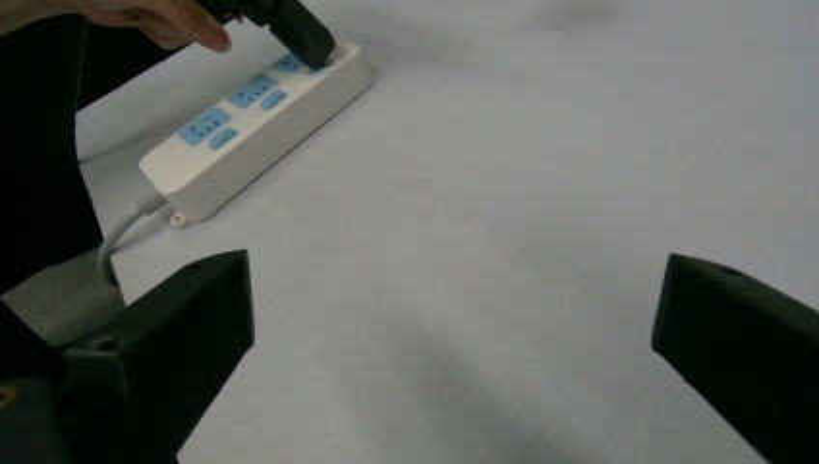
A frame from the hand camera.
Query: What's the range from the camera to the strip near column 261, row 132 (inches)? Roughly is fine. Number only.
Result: 10
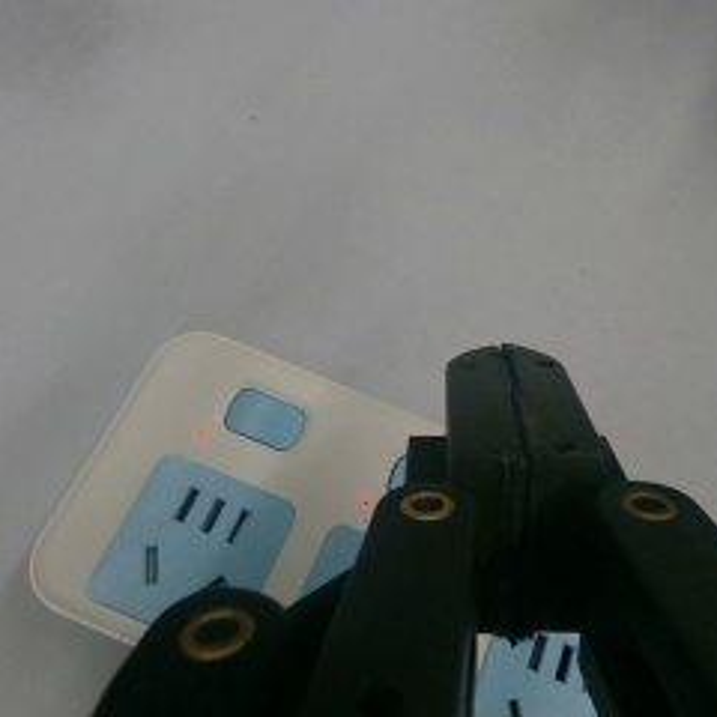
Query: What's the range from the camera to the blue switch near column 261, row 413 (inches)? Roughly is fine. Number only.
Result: 6
